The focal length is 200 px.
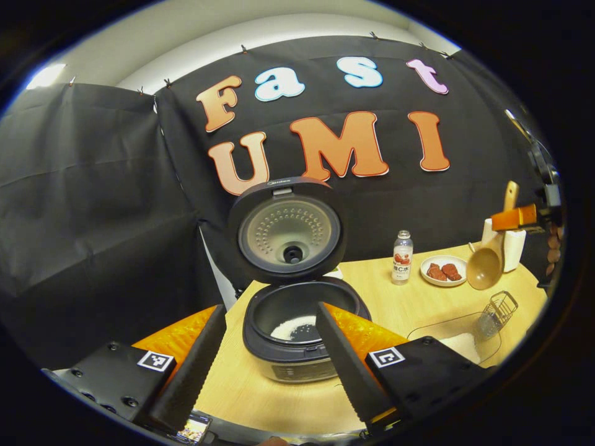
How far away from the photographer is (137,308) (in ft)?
1.804

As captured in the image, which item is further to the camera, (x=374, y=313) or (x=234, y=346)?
(x=374, y=313)

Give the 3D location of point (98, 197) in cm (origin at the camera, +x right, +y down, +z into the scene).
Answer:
(-75.8, -12.2, 47.0)

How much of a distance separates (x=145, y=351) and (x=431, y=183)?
90.6cm

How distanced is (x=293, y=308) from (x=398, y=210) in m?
0.606

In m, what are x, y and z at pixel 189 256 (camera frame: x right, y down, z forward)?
(-0.573, 0.210, 0.939)

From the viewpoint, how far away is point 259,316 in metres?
0.365

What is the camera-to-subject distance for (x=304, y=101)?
28.25 inches

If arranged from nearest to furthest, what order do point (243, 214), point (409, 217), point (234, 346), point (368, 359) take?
point (368, 359)
point (243, 214)
point (234, 346)
point (409, 217)

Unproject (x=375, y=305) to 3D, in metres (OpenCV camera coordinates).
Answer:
(0.239, 0.266, 0.504)

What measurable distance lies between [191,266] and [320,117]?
1.051 meters

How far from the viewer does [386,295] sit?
1.763 feet

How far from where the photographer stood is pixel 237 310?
580mm

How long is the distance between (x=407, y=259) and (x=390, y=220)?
26.5 cm

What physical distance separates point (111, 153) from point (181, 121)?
1.565 feet

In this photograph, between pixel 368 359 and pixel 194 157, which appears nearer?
pixel 368 359

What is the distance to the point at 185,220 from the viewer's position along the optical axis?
95.1cm

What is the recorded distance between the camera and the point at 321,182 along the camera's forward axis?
0.340 meters

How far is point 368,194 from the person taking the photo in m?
0.774

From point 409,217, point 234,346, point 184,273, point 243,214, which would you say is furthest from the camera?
point 184,273

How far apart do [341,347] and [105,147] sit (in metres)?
1.049

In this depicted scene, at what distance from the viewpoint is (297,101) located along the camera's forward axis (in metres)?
0.725
